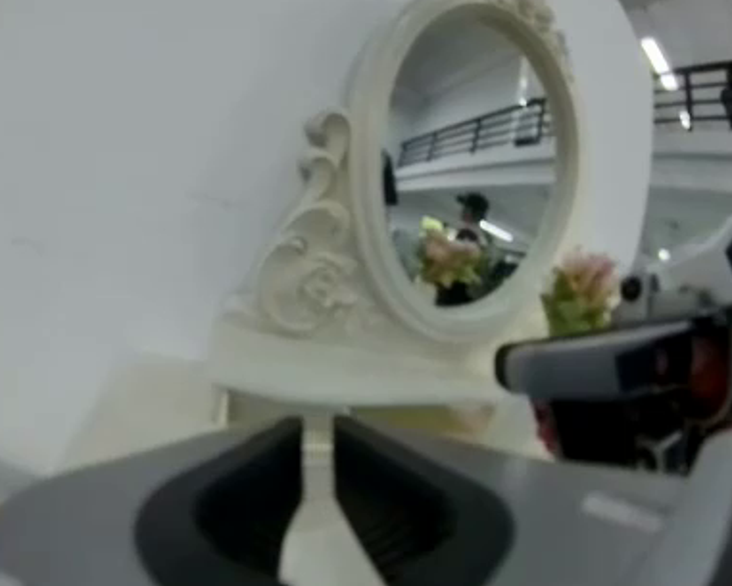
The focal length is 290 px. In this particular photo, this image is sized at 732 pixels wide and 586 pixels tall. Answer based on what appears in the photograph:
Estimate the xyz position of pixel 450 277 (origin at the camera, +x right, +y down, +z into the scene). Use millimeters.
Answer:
(189, -33, 648)

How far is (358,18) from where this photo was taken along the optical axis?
1.117 feet

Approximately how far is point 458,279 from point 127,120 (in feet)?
2.22

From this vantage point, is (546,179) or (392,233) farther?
(546,179)

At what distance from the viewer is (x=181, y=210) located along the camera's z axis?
331mm

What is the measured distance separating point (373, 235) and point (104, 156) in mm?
393

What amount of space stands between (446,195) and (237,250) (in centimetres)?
34.9

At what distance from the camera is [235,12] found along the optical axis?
277 millimetres

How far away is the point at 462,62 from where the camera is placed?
1.349 ft

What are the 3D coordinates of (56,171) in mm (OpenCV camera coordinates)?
(-419, -166, 241)

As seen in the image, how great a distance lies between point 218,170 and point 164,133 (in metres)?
0.09

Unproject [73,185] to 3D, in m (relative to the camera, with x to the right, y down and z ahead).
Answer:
(-0.394, -0.146, 0.258)

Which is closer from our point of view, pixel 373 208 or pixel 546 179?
pixel 373 208

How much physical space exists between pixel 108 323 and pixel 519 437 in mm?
639

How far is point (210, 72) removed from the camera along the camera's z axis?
0.962 ft

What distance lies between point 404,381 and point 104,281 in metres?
0.45

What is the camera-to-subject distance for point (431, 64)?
1.282ft

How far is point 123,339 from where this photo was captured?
339 mm

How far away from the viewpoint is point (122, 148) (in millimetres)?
275

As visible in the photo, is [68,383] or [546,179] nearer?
[68,383]

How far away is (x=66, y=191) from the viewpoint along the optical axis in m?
0.26
